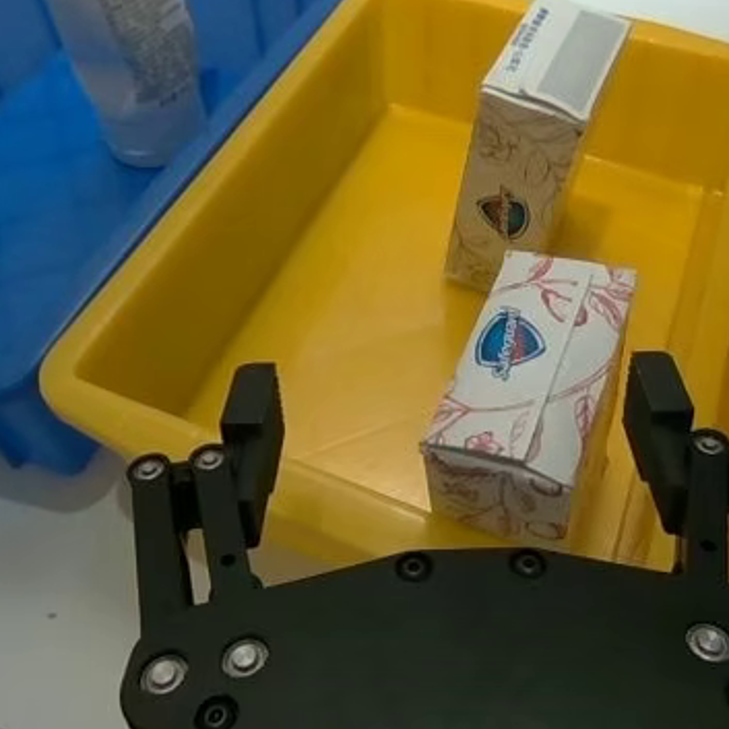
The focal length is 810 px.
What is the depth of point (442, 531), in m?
0.197
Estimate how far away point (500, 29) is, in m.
0.346
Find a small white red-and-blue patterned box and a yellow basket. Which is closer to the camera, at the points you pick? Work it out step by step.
Small white red-and-blue patterned box: pixel (519, 426), depth ≈ 17.5 cm
Yellow basket: pixel (294, 259), depth ≈ 34.2 cm
Comparison: 17.5 < 34.2
Closer: small white red-and-blue patterned box
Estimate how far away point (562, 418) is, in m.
0.177
